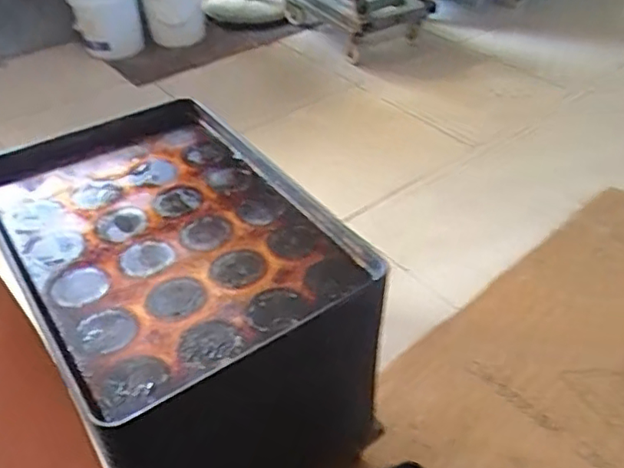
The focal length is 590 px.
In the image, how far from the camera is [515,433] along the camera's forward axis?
115.7cm

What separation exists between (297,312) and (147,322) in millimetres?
185

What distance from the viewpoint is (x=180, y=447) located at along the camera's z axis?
2.485ft

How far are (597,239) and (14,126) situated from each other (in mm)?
2106

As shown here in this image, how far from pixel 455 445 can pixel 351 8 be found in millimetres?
1573

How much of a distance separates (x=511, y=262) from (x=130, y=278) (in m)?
1.092

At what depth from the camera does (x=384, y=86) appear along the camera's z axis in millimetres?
2247

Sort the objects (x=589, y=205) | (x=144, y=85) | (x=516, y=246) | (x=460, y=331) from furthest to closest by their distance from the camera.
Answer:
(x=144, y=85) → (x=589, y=205) → (x=516, y=246) → (x=460, y=331)

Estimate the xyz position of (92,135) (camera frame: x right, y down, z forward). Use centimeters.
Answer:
(-39.2, -17.7, 108.0)

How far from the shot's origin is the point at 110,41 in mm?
2363

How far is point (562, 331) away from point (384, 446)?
0.520 meters

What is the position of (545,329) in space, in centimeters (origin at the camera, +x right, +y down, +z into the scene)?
(55.5, 22.8, 136.4)

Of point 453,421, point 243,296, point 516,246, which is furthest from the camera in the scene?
point 516,246

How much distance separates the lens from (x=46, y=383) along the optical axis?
412 millimetres

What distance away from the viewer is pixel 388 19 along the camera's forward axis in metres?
2.119

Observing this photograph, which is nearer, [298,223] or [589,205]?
[298,223]

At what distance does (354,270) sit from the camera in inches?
31.72

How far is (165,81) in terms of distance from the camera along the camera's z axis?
7.320 feet

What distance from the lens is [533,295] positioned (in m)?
1.467

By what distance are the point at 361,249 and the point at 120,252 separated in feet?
1.125

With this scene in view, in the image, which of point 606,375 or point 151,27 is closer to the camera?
point 606,375

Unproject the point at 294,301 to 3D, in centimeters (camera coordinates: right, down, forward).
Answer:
(-2.2, 8.8, 76.3)

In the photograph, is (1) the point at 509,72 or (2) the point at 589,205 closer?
(2) the point at 589,205
